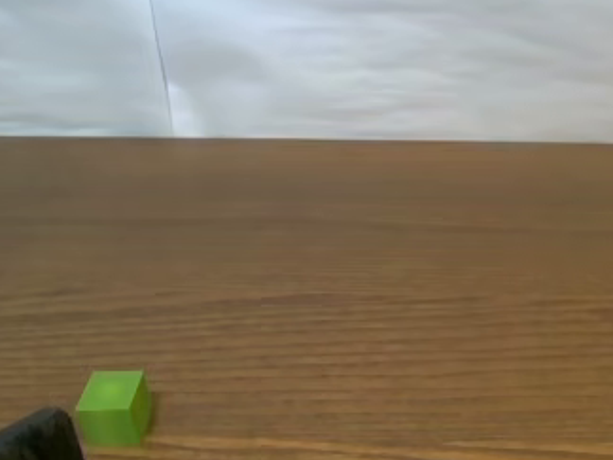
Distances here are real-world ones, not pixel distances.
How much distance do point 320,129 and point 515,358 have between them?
34.9cm

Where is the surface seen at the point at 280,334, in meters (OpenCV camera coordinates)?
(-0.014, 0.064, 0.379)

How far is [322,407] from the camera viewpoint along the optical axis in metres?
0.325

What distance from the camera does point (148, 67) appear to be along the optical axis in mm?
622

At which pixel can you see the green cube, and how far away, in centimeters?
(116, 406), 30.4 centimeters

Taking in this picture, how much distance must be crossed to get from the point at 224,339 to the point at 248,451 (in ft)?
0.286

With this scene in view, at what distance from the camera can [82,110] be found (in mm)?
657

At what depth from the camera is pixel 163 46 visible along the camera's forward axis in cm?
60.9

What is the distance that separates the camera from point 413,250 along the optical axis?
446mm

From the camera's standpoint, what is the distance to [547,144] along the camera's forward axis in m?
0.589

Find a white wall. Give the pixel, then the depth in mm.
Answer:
(536, 23), 541 mm

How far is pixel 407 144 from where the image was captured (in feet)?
1.989

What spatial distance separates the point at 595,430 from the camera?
294 millimetres

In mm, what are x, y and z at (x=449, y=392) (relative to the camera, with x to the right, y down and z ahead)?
(78, 89, 326)

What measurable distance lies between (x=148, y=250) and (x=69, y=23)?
10.69 inches

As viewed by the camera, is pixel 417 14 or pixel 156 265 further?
pixel 417 14

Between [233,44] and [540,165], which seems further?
[233,44]

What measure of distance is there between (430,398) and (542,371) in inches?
2.68

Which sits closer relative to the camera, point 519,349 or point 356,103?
point 519,349
